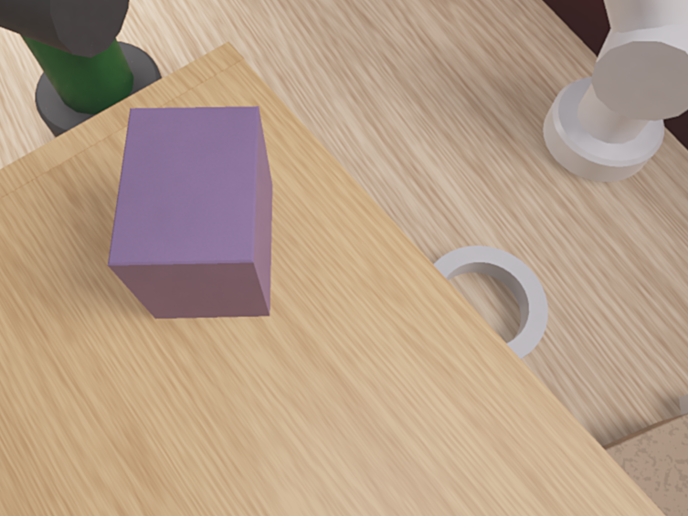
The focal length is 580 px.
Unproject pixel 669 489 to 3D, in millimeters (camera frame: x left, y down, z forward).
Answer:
(-229, 163, 412)

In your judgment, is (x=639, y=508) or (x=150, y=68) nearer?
(x=639, y=508)

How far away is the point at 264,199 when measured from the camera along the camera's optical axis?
0.865ft

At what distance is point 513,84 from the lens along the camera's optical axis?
619 millimetres

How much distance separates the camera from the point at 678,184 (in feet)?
1.881

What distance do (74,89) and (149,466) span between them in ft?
1.290

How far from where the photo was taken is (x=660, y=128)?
55.7 cm

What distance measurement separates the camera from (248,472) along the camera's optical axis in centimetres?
25.1

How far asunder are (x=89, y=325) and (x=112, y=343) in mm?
15

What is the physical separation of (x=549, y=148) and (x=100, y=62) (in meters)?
0.427

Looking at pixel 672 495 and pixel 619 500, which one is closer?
pixel 619 500

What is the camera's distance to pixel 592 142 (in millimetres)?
549

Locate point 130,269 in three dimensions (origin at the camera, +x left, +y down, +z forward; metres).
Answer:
(0.082, 0.005, 0.222)

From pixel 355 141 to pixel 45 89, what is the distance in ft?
1.004

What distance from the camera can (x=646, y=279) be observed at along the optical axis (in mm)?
531

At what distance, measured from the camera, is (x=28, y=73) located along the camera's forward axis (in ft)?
2.010

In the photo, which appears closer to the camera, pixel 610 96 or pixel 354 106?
pixel 610 96
